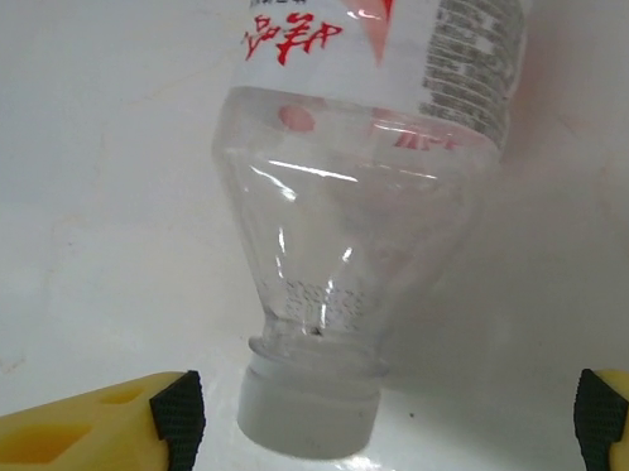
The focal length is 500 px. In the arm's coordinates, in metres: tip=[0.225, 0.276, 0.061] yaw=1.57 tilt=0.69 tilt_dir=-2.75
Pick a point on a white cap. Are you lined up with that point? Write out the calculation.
White cap: pixel (299, 412)
Going straight down, the gripper lands at: (439, 368)
Gap right in the picture ~ -0.020 m
Gap up in the picture ~ -0.004 m
Picture right, in the arm's axes = (cos(yaw), sin(yaw)) = (cos(1.57), sin(1.57)) = (0.001, 1.000)
Picture up, in the arm's axes = (-sin(yaw), cos(yaw)) = (-1.000, 0.001)
Move = gap right * picture right + gap up * picture up = -0.020 * (0.001, 1.000) + (-0.004) * (-1.000, 0.001) = (0.004, -0.020) m
Target = tip + move = (0.225, 0.276) + (0.004, -0.020) = (0.229, 0.256) m
Length of the move = sqrt(0.004**2 + (-0.020)**2) = 0.02040 m
Lined up (within 0.02 m)? 0.02040 >= 0.02, so no
